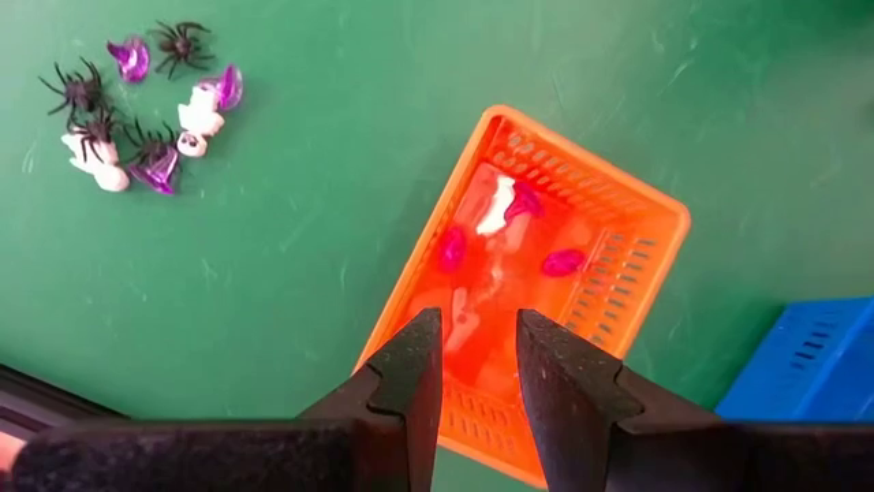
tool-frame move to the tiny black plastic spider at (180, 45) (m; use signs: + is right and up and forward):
[-0.150, 0.078, 0.160]
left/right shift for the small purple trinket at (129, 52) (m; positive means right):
-0.176
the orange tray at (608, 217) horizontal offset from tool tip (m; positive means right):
0.084
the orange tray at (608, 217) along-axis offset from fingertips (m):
0.144
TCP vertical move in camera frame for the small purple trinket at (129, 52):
up
